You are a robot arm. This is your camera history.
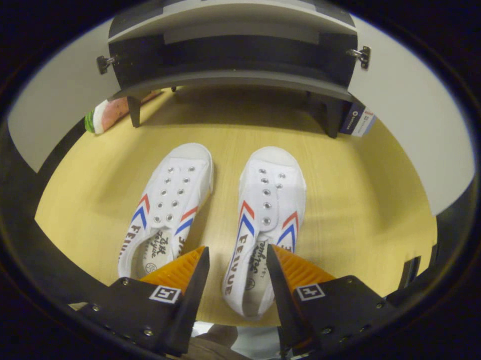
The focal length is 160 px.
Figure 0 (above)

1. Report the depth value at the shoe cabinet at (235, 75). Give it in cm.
20.7
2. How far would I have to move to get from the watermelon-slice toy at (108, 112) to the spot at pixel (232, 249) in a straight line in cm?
44.4
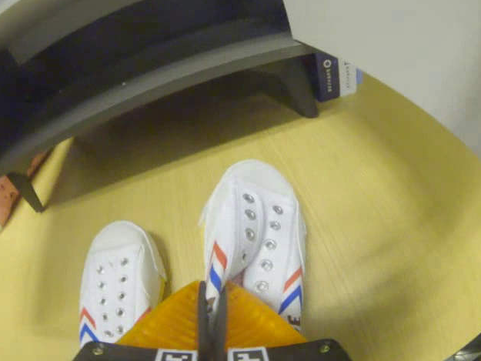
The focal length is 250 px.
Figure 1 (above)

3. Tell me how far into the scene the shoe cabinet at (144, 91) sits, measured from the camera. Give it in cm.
22.0
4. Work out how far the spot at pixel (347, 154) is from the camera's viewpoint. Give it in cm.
26.9
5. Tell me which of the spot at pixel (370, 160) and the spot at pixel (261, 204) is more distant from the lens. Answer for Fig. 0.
spot at pixel (370, 160)
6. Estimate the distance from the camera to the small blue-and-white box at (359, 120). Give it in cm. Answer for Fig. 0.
27.6
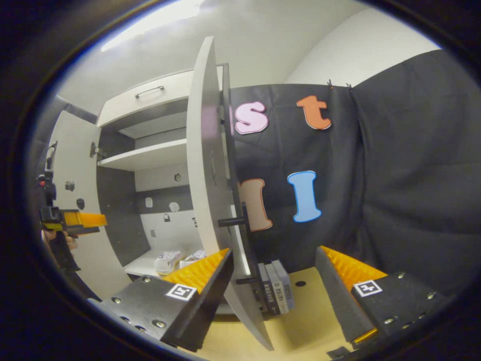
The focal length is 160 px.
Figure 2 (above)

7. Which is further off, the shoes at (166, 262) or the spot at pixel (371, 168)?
spot at pixel (371, 168)
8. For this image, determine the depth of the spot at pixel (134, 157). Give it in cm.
49.7
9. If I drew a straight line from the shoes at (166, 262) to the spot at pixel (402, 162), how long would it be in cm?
111.6
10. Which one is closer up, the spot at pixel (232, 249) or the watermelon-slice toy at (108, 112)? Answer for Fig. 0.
spot at pixel (232, 249)
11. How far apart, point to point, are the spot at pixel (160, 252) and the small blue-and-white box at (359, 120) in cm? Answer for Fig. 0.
46.1
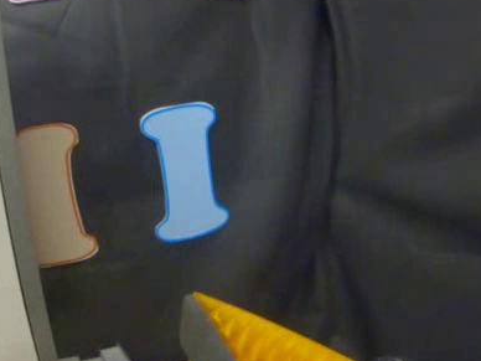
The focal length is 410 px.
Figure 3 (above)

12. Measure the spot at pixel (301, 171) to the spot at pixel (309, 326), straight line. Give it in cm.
51.5
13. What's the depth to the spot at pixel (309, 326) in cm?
108.4
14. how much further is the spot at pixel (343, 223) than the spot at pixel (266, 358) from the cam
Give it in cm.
85.6
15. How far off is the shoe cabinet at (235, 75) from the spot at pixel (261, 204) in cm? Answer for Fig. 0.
22.3
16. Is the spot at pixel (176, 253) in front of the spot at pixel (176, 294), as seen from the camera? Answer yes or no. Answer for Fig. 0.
No
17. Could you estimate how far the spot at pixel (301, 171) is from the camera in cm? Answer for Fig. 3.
93.0
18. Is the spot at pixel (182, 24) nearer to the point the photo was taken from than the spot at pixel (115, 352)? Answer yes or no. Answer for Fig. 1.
No
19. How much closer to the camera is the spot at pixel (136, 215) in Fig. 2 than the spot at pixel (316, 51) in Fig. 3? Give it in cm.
23.8
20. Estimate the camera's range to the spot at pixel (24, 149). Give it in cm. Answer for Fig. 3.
66.5
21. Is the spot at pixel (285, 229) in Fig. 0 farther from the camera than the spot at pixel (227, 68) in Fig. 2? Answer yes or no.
No
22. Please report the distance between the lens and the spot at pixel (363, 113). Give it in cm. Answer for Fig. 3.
90.4
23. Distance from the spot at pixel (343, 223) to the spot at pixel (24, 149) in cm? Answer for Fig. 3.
75.1
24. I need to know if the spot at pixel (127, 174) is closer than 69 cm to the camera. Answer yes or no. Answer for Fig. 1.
Yes
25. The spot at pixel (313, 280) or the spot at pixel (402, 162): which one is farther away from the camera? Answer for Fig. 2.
spot at pixel (313, 280)
